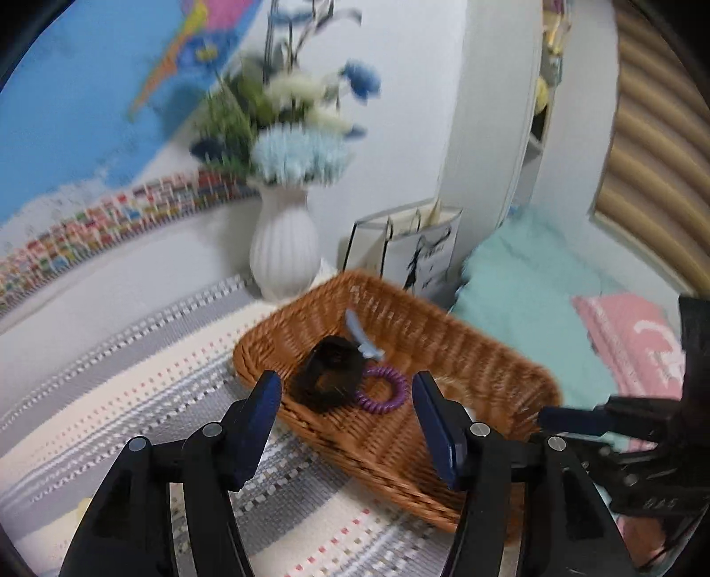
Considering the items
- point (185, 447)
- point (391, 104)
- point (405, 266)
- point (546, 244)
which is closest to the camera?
point (185, 447)

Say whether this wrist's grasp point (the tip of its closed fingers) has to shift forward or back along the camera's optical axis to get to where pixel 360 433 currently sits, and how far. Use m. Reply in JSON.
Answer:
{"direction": "forward", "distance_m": 0.095}

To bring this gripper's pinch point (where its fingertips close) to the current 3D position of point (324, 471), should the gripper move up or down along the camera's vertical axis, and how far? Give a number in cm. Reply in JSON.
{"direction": "down", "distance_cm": 11.3}

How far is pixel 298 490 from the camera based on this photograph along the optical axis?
0.19m

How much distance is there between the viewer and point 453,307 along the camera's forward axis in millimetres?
362

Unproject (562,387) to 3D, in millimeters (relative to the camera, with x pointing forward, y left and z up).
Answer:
(329, -346, -136)

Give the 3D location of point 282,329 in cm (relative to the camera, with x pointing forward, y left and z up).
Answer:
(25.9, 6.5, -2.5)

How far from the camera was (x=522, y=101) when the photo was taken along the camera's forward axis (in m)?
0.44

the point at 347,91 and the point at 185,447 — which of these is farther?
the point at 347,91

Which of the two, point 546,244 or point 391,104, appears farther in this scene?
point 546,244

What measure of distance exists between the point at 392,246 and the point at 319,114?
0.28 meters

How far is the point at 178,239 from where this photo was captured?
0.973ft

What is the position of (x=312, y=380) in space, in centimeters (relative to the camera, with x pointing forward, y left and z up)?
(24.4, 3.4, -7.1)

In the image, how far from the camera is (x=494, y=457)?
0.199 feet

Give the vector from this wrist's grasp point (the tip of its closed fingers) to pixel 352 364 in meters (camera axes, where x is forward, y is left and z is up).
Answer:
(0.114, -0.003, -0.021)

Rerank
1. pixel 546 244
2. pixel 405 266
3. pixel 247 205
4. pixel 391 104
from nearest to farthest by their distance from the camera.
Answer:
pixel 247 205 → pixel 391 104 → pixel 405 266 → pixel 546 244

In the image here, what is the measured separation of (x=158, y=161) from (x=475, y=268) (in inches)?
18.62

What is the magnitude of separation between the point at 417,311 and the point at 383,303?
4.2 cm

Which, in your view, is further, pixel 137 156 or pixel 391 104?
pixel 391 104

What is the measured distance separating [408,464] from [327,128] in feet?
1.09

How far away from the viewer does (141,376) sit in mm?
243

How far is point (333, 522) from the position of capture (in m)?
0.17

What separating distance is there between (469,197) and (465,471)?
2.528ft

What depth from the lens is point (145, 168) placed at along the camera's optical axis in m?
0.21

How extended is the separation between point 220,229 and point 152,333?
168 millimetres

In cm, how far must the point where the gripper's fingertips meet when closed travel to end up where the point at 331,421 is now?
12.6

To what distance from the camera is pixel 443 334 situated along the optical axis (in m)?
0.28
